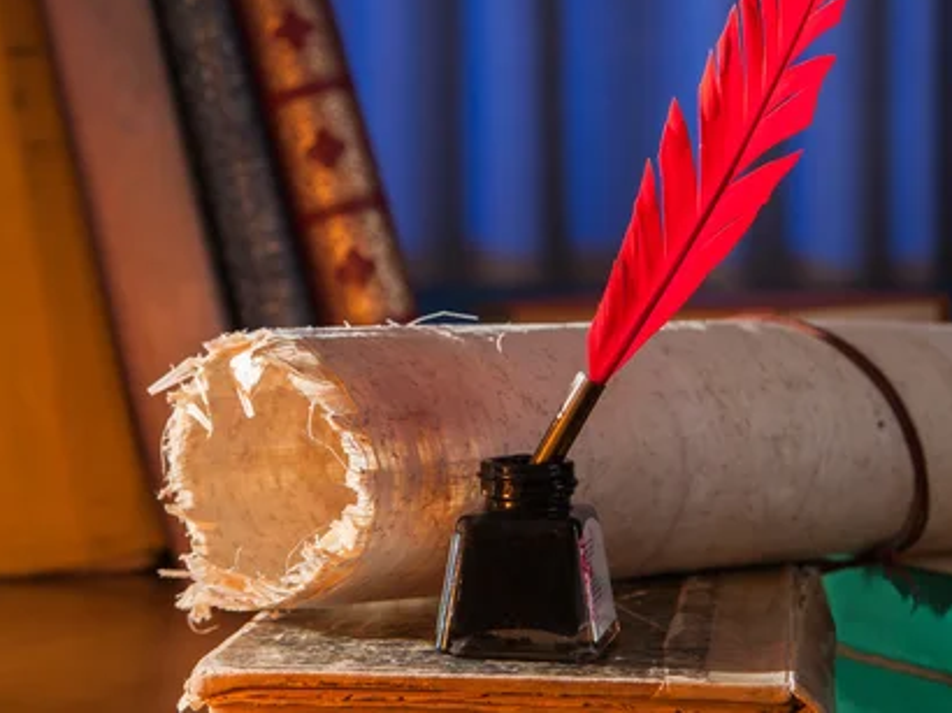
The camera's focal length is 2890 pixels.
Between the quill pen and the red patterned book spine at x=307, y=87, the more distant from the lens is the red patterned book spine.
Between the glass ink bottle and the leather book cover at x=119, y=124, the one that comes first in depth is the glass ink bottle.
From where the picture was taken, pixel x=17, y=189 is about 1.137 m away.
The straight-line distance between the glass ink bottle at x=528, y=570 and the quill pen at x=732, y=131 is 0.131 m.
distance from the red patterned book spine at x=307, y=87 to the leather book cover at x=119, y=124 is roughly 0.078 m
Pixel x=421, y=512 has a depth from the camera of 0.815 m.
